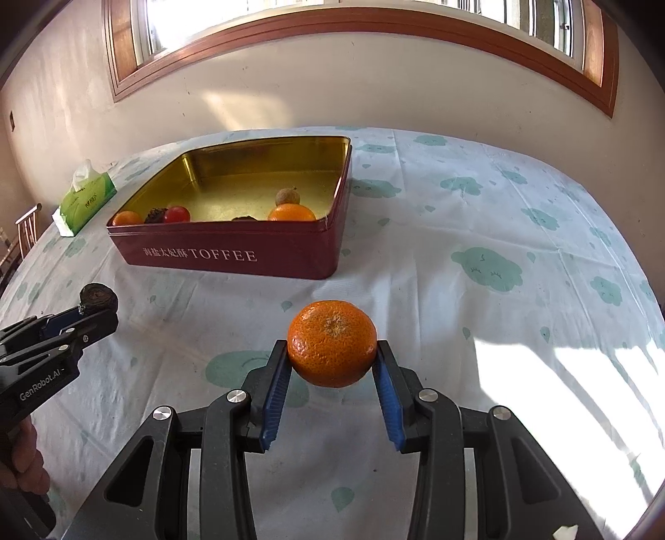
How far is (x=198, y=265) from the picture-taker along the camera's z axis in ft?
0.638

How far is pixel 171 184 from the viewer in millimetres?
276

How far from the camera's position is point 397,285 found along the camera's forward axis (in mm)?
178

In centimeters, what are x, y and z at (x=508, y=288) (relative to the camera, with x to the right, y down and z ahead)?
(14.4, 0.5, 17.3)

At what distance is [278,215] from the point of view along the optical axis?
191mm

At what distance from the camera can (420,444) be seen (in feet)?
0.202

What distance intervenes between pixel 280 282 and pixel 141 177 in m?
0.453

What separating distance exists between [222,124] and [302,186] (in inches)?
20.37

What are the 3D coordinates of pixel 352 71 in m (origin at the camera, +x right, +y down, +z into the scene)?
(0.048, -0.466, 0.424)

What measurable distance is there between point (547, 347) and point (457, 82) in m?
0.560

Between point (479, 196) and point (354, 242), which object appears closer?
point (354, 242)

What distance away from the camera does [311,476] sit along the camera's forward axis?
10.1 centimetres

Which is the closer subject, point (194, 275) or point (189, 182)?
point (194, 275)

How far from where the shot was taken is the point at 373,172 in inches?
11.67

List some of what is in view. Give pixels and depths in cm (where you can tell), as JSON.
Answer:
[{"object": "mandarin", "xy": [333, 343], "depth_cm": 10.0}, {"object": "tin", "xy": [225, 258], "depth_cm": 18.2}, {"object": "dark fruit", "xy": [98, 295]}]

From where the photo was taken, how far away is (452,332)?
0.151 metres

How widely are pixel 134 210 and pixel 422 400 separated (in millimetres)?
316

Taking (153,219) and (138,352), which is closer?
(138,352)
